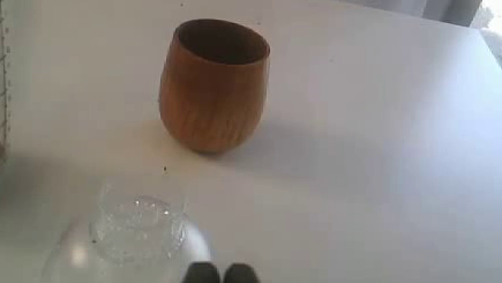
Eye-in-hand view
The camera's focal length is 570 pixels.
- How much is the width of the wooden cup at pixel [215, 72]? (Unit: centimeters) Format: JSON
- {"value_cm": 7.3}
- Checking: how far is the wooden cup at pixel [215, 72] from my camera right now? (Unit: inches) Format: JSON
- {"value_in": 14.4}
